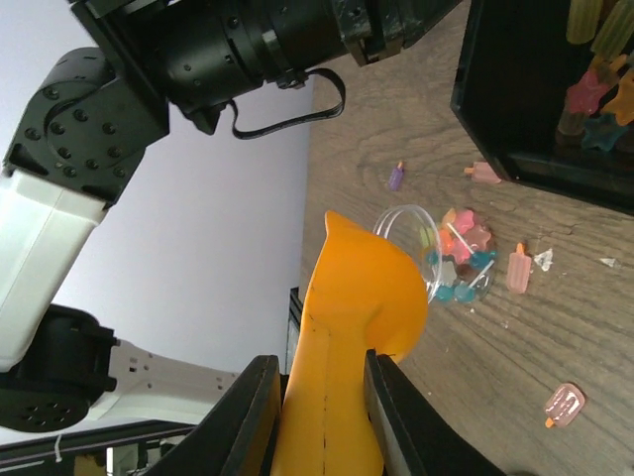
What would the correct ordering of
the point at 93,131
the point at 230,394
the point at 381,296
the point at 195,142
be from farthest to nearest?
the point at 195,142 > the point at 93,131 > the point at 381,296 > the point at 230,394

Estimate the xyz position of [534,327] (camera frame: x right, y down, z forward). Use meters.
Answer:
(0.148, 0.060, 0.258)

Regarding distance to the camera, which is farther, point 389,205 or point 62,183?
point 389,205

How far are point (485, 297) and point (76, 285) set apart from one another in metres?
0.669

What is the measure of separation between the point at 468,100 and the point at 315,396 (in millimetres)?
179

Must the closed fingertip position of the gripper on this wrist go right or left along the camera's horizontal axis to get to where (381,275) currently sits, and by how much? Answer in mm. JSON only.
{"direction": "right", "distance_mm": 24}

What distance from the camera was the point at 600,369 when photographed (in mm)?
217

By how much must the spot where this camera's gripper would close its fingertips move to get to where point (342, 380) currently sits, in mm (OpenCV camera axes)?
(5, 1, 1)

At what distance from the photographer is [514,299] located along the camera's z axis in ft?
0.898

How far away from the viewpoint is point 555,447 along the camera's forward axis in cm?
24.5

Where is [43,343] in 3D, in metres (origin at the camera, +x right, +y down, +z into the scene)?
(-0.231, 0.090, 0.325)

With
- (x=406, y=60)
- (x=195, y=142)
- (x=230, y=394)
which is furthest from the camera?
(x=195, y=142)

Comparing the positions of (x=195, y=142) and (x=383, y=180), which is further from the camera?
(x=195, y=142)

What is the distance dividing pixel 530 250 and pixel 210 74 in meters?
0.230

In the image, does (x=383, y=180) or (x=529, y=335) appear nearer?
(x=529, y=335)

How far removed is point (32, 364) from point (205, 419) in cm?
33.3

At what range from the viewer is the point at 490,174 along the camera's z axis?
289mm

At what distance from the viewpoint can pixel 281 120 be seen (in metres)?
0.718

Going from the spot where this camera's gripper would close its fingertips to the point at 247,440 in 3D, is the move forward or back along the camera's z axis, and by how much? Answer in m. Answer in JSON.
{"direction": "back", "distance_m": 0.036}

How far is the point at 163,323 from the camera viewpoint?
75.3 centimetres

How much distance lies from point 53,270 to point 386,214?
0.959 feet

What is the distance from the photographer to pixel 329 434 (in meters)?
0.083

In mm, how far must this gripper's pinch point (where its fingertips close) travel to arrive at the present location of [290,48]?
165

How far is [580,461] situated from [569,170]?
177 millimetres

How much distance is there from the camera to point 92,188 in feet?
0.742

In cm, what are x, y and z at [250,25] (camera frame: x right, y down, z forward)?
(-3.2, -10.4, 18.8)

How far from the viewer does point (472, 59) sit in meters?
0.199
